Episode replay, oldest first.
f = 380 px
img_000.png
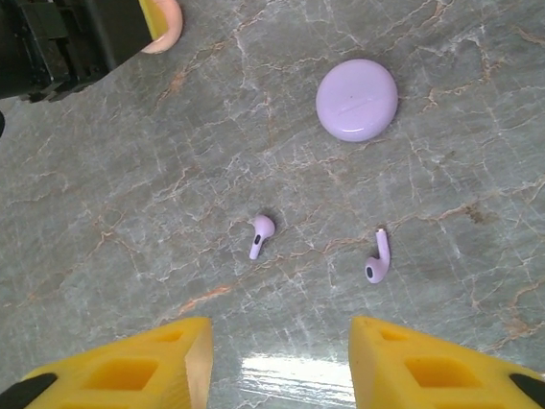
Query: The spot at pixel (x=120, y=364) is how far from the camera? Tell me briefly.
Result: The depth is 7.2 cm.
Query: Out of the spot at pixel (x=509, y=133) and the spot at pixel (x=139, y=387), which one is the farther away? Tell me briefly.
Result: My answer is the spot at pixel (x=509, y=133).
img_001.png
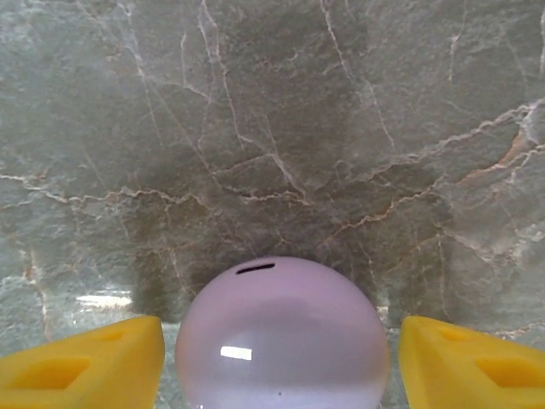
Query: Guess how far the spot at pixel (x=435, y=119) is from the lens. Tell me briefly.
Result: Close to 8.0 cm.
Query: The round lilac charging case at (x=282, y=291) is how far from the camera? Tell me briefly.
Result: That's 7.7 cm.
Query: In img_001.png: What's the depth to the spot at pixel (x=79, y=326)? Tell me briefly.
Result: Depth: 10.4 cm.
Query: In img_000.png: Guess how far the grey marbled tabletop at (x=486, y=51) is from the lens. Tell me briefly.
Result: Maybe 20.5 cm.
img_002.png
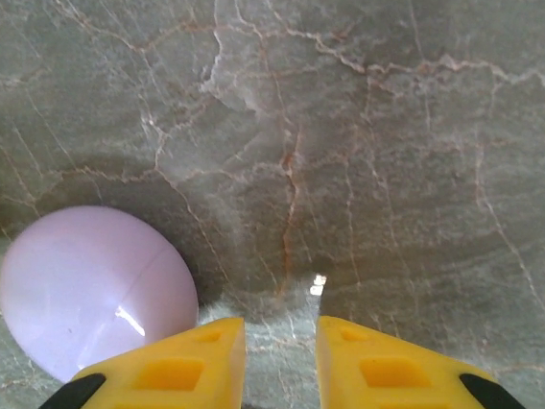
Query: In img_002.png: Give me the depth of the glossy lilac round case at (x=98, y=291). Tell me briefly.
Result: 8.2 cm, roughly.
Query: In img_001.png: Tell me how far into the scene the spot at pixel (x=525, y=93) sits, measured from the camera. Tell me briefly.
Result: The camera is 7.7 cm from the spot at pixel (x=525, y=93).
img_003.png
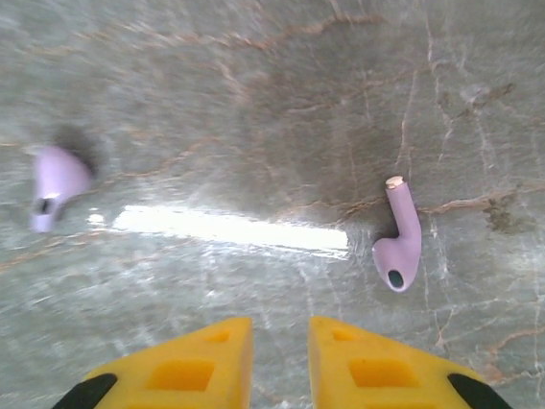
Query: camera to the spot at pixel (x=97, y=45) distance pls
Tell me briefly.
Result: Around 10.3 cm.
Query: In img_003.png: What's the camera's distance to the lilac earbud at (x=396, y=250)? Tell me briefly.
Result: Roughly 11.1 cm.
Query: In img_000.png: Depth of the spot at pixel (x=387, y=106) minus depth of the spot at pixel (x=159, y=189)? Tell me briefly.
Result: My estimate is -9.8 cm.
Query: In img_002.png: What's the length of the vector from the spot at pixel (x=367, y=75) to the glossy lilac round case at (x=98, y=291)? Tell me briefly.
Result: That's roughly 7.2 cm.
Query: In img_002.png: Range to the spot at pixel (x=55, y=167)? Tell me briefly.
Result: Maybe 9.7 cm.
